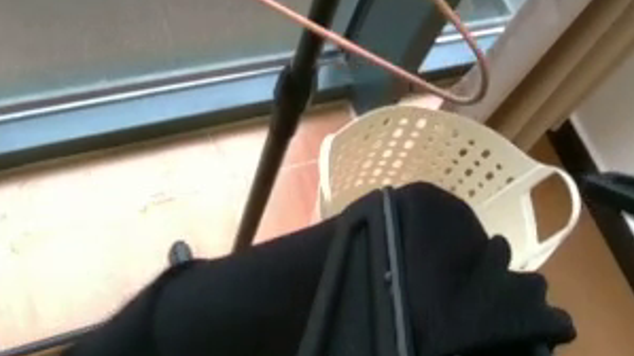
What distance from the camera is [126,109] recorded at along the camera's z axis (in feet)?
3.992

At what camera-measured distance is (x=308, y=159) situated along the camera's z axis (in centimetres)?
132.2

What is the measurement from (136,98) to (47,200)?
22.9 centimetres

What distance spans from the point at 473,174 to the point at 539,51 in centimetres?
22.4

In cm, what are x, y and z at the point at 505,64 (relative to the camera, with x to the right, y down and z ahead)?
(28.7, -17.0, 104.4)

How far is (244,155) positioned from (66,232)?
33.0 centimetres

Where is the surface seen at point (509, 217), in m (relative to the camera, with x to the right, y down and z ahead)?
(0.310, 0.063, 1.084)

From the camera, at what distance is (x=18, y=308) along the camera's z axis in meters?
1.082

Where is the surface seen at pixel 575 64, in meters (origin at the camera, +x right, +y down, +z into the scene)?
(0.393, -0.171, 1.039)

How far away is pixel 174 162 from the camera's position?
1.219 metres

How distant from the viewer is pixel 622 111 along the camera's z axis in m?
1.321

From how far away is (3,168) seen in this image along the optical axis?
1160mm

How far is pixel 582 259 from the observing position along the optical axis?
53.99 inches

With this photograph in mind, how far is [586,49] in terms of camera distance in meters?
1.010

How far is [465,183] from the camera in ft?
3.726
